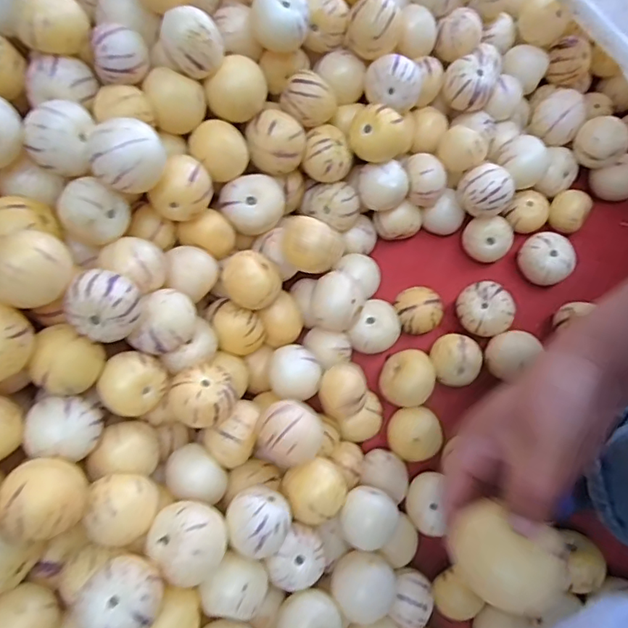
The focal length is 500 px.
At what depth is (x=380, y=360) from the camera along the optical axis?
0.505 m

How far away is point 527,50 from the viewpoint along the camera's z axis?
532mm

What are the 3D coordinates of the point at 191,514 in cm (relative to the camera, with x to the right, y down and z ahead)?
(-8.5, 14.0, 34.8)

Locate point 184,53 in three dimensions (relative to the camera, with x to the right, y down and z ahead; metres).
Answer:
(-0.100, -0.201, 0.387)

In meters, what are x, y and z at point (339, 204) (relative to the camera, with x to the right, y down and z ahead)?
(0.025, -0.105, 0.480)

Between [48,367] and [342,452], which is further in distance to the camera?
[342,452]

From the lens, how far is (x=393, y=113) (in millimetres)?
445

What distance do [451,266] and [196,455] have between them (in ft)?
1.061

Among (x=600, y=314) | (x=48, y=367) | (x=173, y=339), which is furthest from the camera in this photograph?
(x=173, y=339)

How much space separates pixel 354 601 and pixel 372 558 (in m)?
0.034

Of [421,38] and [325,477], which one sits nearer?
[325,477]

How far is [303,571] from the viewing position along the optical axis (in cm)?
38.8

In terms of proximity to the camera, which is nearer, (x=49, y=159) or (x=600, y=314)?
(x=600, y=314)

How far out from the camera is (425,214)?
533mm

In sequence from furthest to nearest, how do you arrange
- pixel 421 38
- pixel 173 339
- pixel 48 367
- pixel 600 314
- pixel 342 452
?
pixel 421 38
pixel 342 452
pixel 173 339
pixel 48 367
pixel 600 314

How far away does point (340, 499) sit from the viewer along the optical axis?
40.5cm

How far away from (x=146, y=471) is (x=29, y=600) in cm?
10.5

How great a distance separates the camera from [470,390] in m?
0.488

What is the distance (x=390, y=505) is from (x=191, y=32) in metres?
0.404

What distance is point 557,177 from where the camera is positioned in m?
0.530

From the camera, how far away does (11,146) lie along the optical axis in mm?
355

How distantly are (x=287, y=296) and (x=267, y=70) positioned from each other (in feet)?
0.686

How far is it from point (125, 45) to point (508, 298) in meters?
0.398
